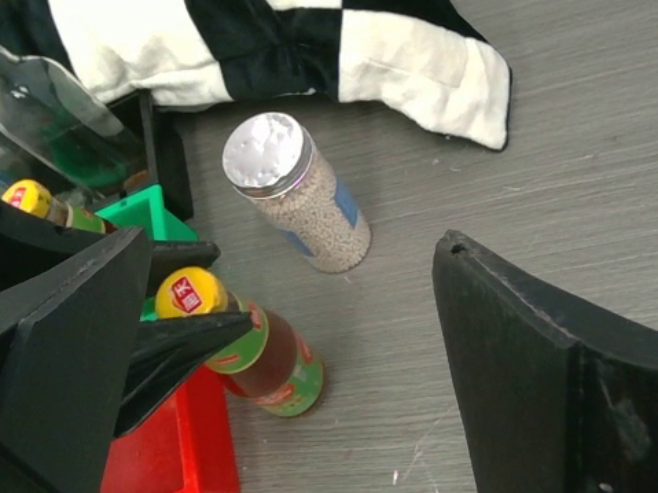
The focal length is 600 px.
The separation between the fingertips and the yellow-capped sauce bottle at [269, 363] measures 0.20 m.
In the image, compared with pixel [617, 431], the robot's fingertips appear higher.
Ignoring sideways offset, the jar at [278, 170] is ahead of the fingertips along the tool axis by 0.15 m.
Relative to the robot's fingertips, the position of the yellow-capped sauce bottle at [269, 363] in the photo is lower.
